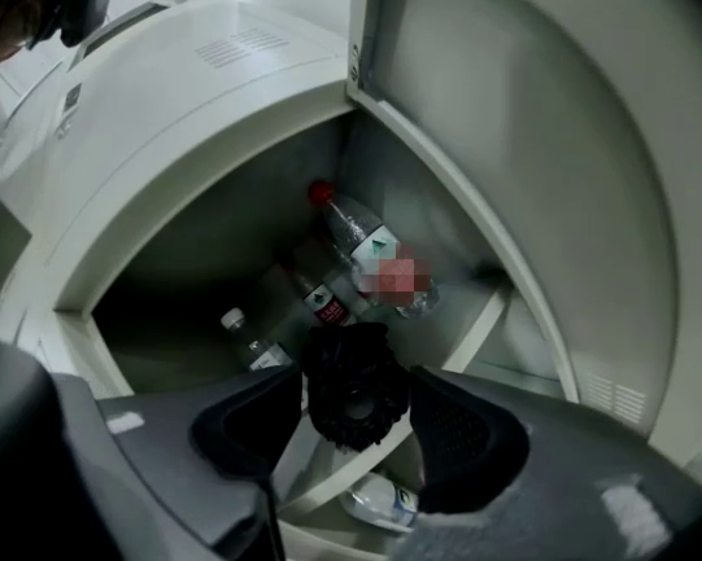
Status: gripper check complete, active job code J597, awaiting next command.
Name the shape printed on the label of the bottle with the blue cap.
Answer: The cap is red; the shape is a triangle.
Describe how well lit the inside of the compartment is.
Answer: It is dim, with the left side falling into deep shadow.
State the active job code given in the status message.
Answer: J597
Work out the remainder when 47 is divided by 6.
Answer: 5
distance camera the surface at column 260, row 285
Answer: 43.1 cm
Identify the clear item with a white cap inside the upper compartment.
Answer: A plastic bottle
depth of the surface at column 454, row 258
Answer: 20.3 cm
I'd like to know which is nearer the camera: the surface at column 435, row 119 or the big grey locker located at column 238, row 219.
Answer: The surface at column 435, row 119
